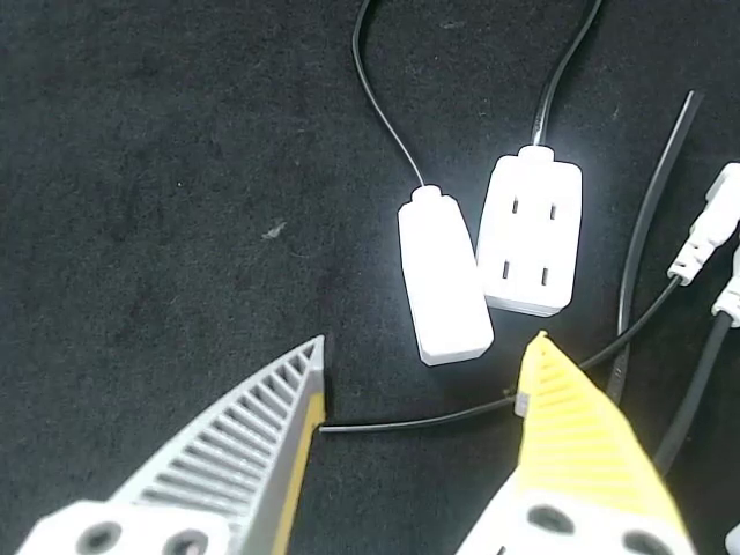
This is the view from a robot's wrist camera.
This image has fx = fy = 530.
What is the maximum extent of the plain white outlet block? Roughly 2.1 inches.
Where along the depth axis is the plain white outlet block, counting from the camera? Roughly 5.9 inches.
Estimate the plain white outlet block's real width, not how big it looks in the image. Roughly 0.8 inches.
